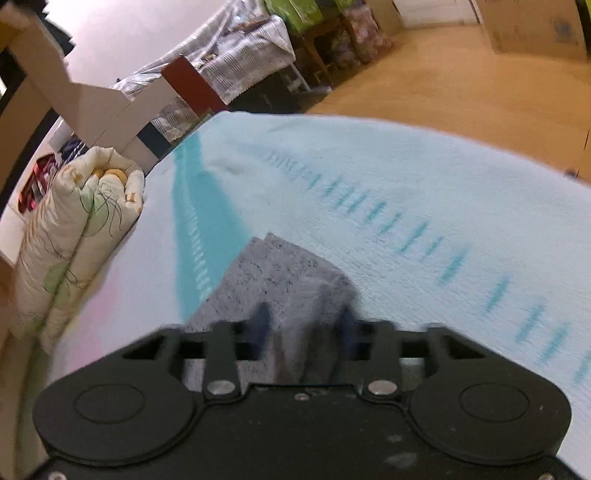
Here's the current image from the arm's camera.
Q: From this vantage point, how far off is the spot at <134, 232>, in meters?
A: Roughly 0.517 meters
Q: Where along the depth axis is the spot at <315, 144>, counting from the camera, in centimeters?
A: Roughly 26.1 centimeters
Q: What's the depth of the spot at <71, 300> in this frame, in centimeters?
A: Roughly 54.7 centimeters
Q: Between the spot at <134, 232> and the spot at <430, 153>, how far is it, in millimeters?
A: Roughly 573 millimeters
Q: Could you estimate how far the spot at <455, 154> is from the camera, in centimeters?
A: Roughly 15.2 centimeters
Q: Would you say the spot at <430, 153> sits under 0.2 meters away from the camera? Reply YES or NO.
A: YES
